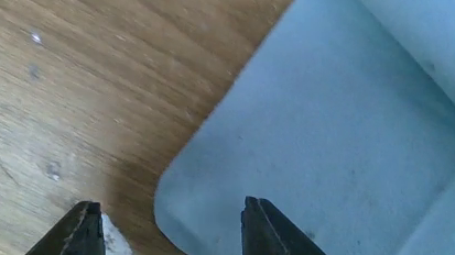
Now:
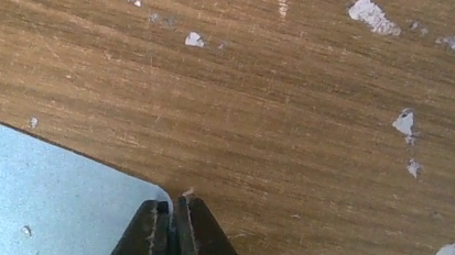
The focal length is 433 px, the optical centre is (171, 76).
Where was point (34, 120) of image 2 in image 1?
out of view
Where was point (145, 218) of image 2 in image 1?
on the gripper
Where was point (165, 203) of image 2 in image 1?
on the gripper
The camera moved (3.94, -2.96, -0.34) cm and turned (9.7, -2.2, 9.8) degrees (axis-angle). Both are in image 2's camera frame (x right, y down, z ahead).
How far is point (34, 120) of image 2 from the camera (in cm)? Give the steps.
Same point in image 1: out of view, so can't triangulate
Depth by eye ≈ 10.0 cm
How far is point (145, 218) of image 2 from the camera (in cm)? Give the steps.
Same point in image 1: it moves with the camera, so can't triangulate
Depth by eye ≈ 8.2 cm
